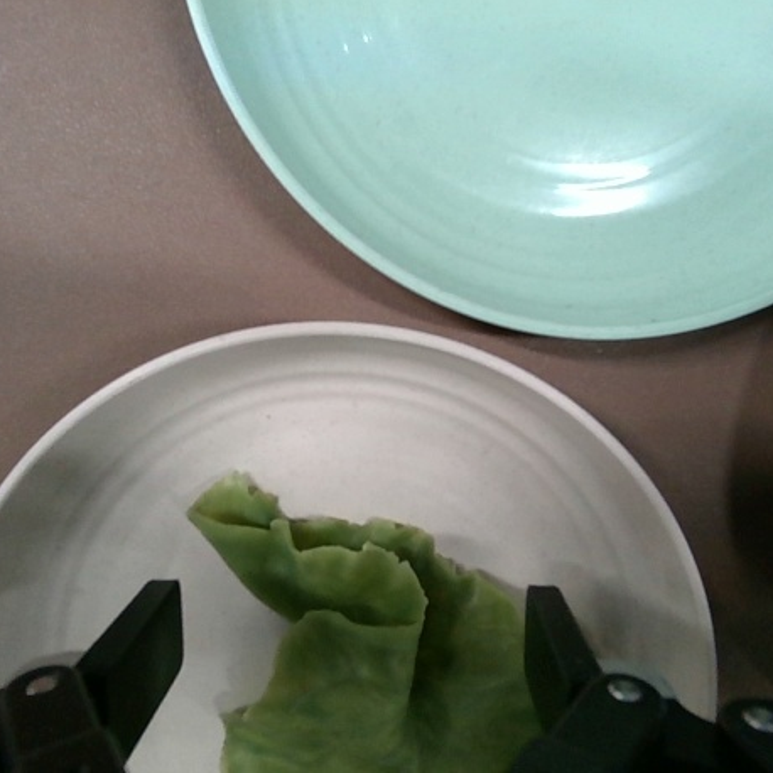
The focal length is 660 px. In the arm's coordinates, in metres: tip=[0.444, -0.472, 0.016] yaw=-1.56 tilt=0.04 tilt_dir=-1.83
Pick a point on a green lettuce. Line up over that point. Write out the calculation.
Green lettuce: at (399, 664)
Where the gripper would land: (354, 622)
Gap right in the image ≈ 0.012 m
Gap up in the image ≈ -0.010 m
Image right, in the arm's axes = (cos(yaw), sin(yaw)) = (cos(-1.56), sin(-1.56)) = (0.011, -1.000)
Image up, in the arm's axes = (-sin(yaw), cos(yaw)) = (1.000, 0.011)
Move = gap right × image right + gap up × image up = 0.012 × (0.011, -1.000) + (-0.010) × (1.000, 0.011) = (-0.010, -0.012) m
Target = tip + move = (0.444, -0.472) + (-0.010, -0.012) = (0.434, -0.484) m
Length of the move = √((-0.010)² + (-0.012)²) = 0.016 m
Lined up to begin with (within 0.02 m)? 0.016 < 0.02, so yes
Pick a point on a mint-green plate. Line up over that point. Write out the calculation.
Mint-green plate: at (576, 149)
Where the gripper would land: (354, 622)
Gap right in the image ≈ 0.059 m
Gap up in the image ≈ 0.117 m
Image right, in the arm's axes = (cos(yaw), sin(yaw)) = (cos(-1.56), sin(-1.56)) = (0.011, -1.000)
Image up, in the arm's axes = (-sin(yaw), cos(yaw)) = (1.000, 0.011)
Move = gap right × image right + gap up × image up = 0.059 × (0.011, -1.000) + 0.117 × (1.000, 0.011) = (0.118, -0.058) m
Target = tip + move = (0.444, -0.472) + (0.118, -0.058) = (0.562, -0.530) m
Length of the move = √(0.118² + (-0.058)²) = 0.131 m
Lined up to begin with (within 0.02 m)? 0.131 ≥ 0.02, so no
